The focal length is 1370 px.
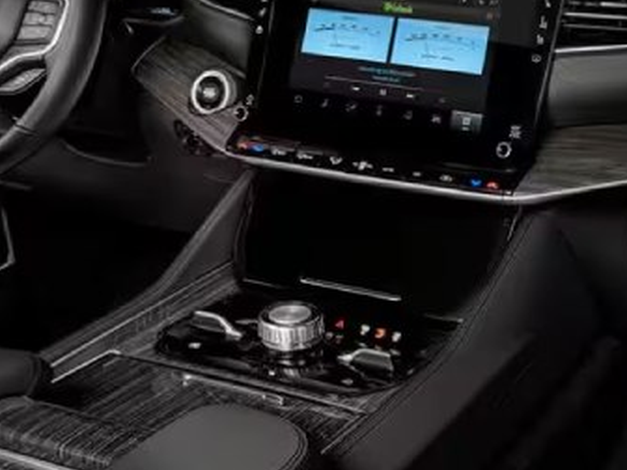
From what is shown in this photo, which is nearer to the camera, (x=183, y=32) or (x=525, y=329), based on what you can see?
(x=525, y=329)

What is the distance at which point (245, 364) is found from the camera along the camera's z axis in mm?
1827

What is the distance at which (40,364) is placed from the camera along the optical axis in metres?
1.66

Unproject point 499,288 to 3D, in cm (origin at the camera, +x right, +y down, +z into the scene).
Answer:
(27, 8, 198)

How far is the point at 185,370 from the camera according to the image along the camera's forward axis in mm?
1838

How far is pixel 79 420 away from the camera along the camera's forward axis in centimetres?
152

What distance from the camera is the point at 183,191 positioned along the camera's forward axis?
2511 mm

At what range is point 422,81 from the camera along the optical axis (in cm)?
199

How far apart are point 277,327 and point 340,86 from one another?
43 cm

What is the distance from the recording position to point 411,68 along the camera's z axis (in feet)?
6.57

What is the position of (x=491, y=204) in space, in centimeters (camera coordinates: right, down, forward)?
(26, -4, 199)

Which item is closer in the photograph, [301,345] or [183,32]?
[301,345]

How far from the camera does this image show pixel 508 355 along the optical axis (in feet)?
6.25

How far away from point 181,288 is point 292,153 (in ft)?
0.87

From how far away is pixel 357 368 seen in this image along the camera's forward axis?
1.78 m

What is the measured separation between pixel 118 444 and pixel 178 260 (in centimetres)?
76

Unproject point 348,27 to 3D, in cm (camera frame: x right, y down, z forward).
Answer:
(5, -31, 205)

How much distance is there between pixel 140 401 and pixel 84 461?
329 mm

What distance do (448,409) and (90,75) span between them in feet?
2.34

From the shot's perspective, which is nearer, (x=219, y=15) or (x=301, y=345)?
(x=301, y=345)

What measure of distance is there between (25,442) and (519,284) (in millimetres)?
814
